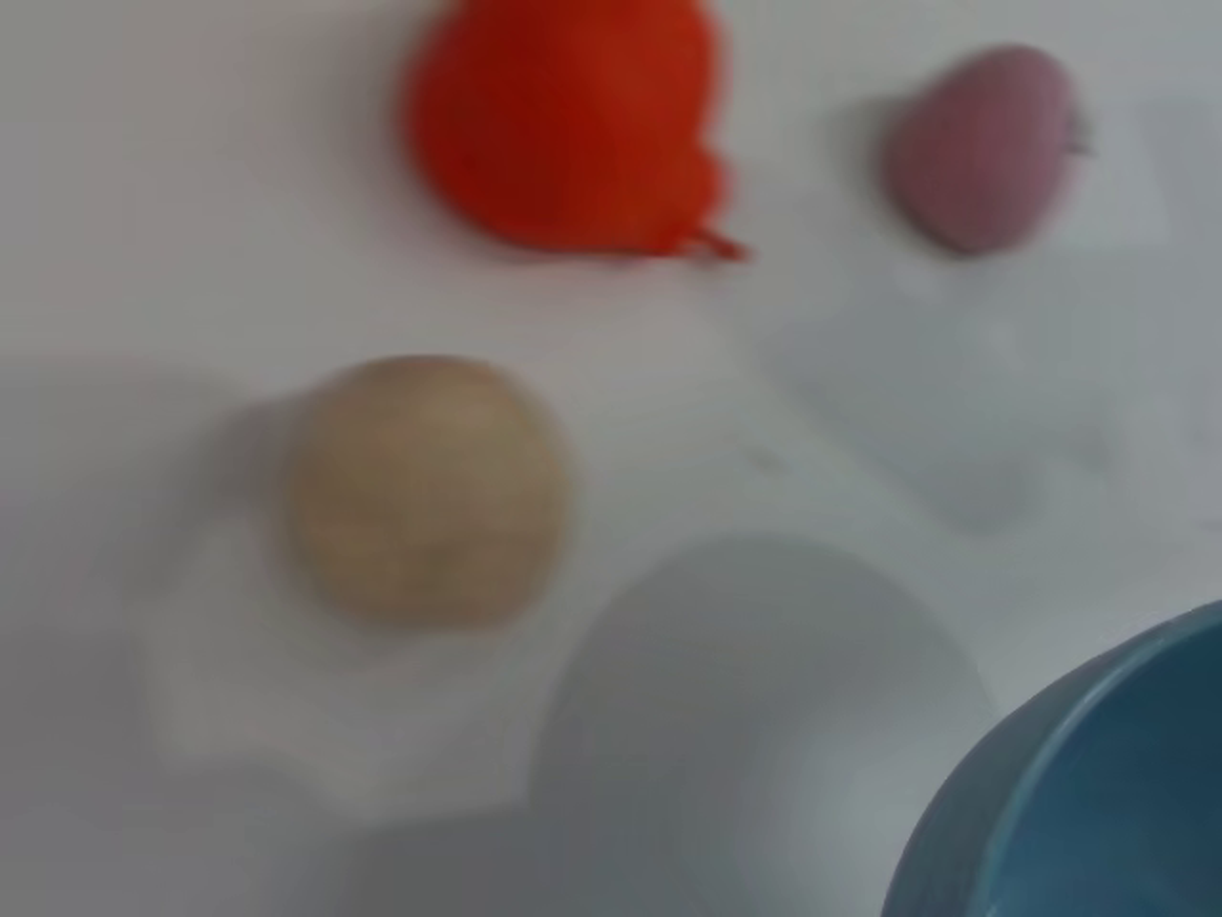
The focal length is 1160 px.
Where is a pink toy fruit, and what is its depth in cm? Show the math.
Position in the image: (984, 148)
Opposite edges: (926, 88), (1053, 206)
Apparent size = √((1053 − 926)² + (206 − 88)²) = 173 px
Actual size ≈ 5.4 cm
Depth = focal length × actual size ÷ apparent size = 1160 × 5.4 ÷ 173 = 36.2 cm
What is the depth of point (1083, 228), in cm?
41.5
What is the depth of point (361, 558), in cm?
22.7
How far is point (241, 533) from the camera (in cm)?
25.2
